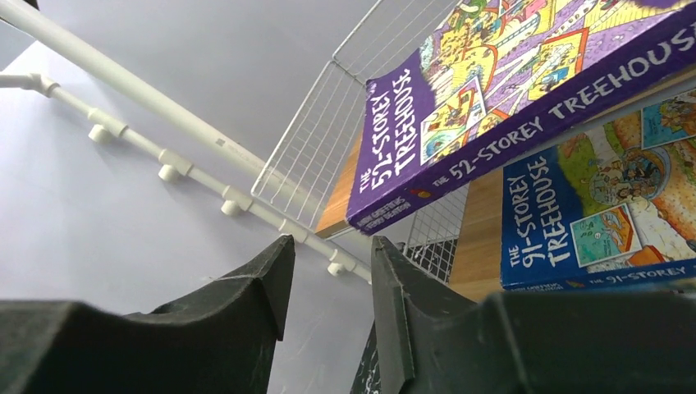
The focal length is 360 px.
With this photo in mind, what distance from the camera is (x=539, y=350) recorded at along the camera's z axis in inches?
1.22

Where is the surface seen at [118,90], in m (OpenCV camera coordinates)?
(-0.244, -0.116, 0.373)

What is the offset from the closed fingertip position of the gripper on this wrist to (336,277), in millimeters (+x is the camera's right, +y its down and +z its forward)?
(-24, 178, 763)

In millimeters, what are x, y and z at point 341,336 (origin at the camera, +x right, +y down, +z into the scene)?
(-19, 340, 887)

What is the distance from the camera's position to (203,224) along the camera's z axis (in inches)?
31.04

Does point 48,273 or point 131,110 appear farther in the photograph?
point 131,110

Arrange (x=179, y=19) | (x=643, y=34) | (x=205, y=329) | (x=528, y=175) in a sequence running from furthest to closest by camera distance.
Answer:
(x=179, y=19)
(x=528, y=175)
(x=643, y=34)
(x=205, y=329)

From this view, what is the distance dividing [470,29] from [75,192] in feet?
2.555

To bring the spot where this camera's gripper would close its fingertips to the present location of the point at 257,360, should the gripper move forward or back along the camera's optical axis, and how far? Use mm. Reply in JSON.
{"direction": "back", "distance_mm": 64}

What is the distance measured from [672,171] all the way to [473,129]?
0.165m

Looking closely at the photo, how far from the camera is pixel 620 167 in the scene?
0.838 feet

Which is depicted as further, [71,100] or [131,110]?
[131,110]

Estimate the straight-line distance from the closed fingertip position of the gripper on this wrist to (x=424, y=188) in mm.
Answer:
62

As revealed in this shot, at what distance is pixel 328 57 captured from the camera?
1.849 feet

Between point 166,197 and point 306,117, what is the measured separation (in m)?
0.543

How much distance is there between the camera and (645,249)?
8.42 inches

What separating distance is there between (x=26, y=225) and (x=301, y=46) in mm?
598

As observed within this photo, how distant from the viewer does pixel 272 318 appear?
101 millimetres

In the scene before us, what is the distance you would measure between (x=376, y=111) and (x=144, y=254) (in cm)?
66.0

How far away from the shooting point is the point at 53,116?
0.698 m

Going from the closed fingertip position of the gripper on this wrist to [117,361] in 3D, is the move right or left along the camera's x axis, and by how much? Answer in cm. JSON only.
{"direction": "left", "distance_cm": 1.8}

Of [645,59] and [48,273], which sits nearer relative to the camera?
[645,59]

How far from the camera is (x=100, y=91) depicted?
0.730m

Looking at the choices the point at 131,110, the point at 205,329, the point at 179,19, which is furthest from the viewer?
the point at 131,110

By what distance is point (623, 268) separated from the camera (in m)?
0.220

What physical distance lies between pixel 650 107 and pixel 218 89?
68.6 cm

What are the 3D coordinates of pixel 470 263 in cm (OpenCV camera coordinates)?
(13.0, 6.7, 37.9)
